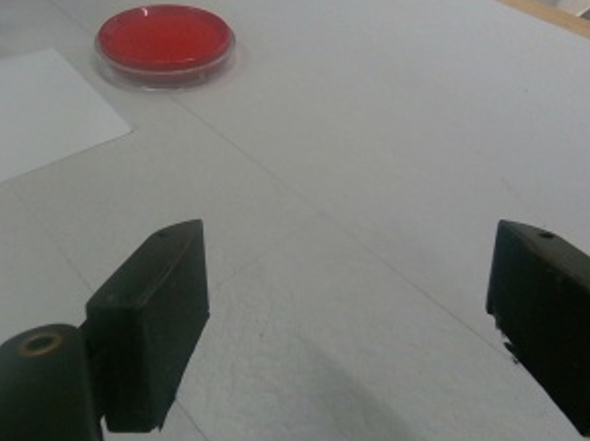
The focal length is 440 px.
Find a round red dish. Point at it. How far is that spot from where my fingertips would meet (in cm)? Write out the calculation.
Where the fingertips would meet: at (343, 258), depth ≈ 11.2 cm
Round red dish: at (166, 41), depth ≈ 25.1 cm
Ahead = object depth - fingertip depth = 25.1 - 11.2 = 13.9 cm
Right of the fingertips ≈ -9.1 cm
Down from the fingertips ≈ -11.5 cm
Straight-line distance = √(ahead² + right² + down²) = √(13.9² + (-9.1)² + (-11.5)²) = 20.2 cm
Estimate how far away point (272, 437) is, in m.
0.129
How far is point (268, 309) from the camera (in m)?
0.158
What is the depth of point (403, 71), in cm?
28.3
